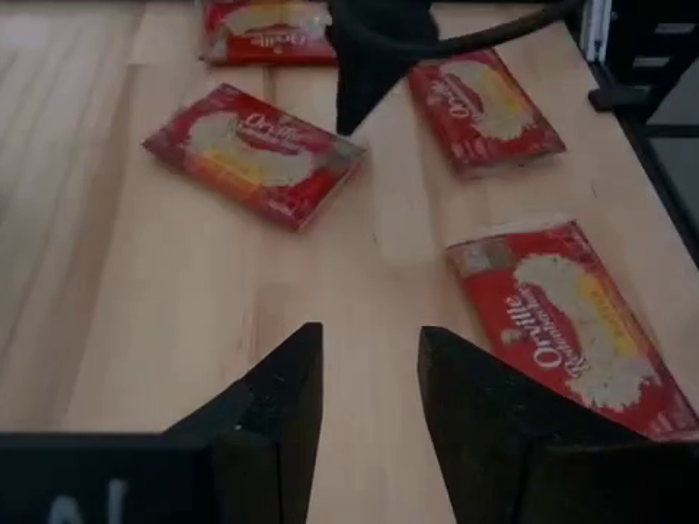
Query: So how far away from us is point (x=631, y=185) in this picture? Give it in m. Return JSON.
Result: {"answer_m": 0.415}
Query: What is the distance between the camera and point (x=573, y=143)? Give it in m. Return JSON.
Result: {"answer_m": 0.440}
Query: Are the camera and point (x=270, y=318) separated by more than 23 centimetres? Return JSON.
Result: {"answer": true}
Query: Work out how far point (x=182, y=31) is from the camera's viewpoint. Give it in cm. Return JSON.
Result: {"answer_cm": 49.8}
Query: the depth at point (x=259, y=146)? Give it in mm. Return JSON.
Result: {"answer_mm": 390}
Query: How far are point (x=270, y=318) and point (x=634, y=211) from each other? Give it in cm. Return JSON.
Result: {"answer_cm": 31.2}
